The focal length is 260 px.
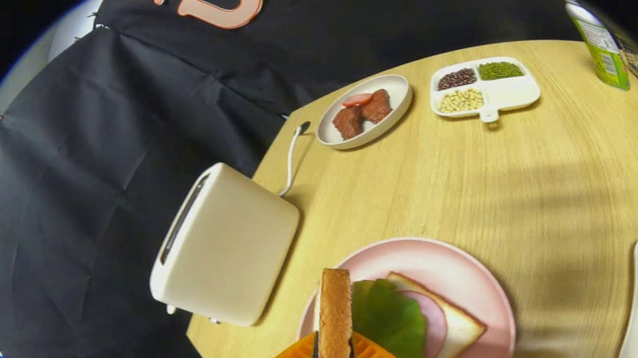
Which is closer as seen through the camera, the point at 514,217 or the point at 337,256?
the point at 514,217

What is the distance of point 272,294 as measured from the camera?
0.333 meters

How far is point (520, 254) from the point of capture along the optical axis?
0.498 feet

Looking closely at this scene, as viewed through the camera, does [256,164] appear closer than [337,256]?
No

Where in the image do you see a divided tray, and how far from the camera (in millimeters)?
(516, 95), 242 millimeters

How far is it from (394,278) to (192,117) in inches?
42.07

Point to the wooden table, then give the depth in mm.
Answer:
(531, 180), 184 mm

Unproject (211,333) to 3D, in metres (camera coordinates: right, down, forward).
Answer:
(-0.222, 0.331, 0.390)

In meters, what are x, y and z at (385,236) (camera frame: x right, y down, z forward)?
(0.072, 0.070, 0.267)

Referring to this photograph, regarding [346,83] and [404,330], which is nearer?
[404,330]

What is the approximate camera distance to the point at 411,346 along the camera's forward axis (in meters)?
0.130

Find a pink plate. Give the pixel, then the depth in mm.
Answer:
(484,291), 138 mm

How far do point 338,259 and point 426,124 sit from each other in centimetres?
24.7

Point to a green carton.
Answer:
(599, 47)

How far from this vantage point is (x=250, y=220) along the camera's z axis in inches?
13.01

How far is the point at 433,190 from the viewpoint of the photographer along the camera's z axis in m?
0.262

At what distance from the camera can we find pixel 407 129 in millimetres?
366

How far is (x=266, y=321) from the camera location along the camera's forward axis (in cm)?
30.5

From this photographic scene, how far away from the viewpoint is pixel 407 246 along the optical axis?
20.3 centimetres

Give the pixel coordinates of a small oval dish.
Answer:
(403, 91)

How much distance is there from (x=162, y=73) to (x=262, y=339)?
117.8cm

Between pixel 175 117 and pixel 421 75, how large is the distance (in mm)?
928

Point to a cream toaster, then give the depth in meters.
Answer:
[228,244], 0.302 meters
